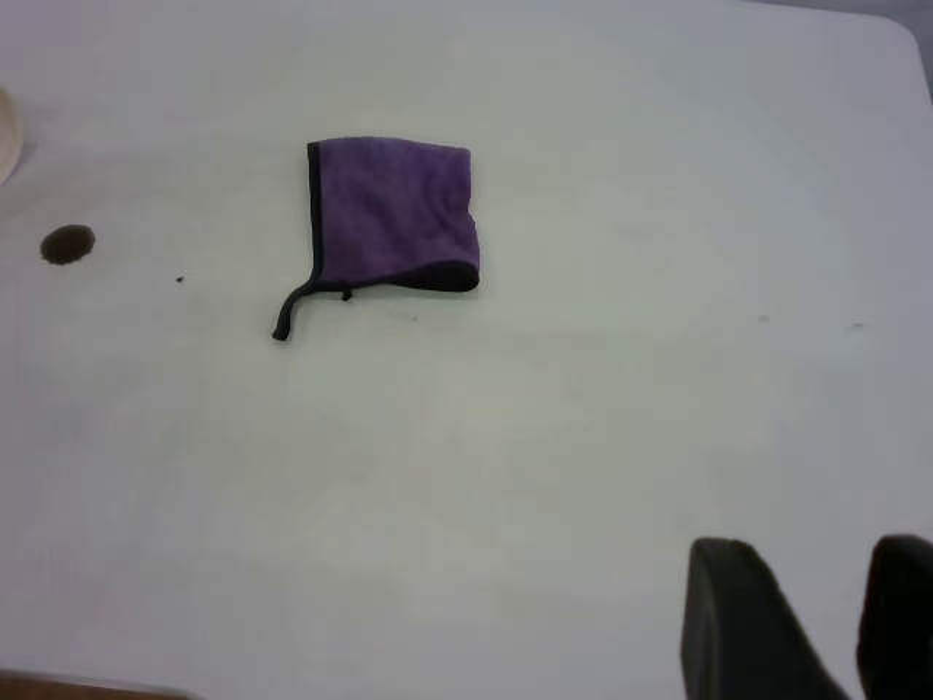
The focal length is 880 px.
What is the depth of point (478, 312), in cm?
55.9
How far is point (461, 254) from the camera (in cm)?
55.5
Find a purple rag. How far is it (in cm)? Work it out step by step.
Location: (389, 197)
Endpoints: (312, 239), (477, 239)
Apparent span = 477 - 312 = 165 px
Real span ~ 10.7 cm
Depth = focal length * real span / apparent span = 880 * 10.7 / 165 = 57.1 cm
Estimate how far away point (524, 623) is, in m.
0.464
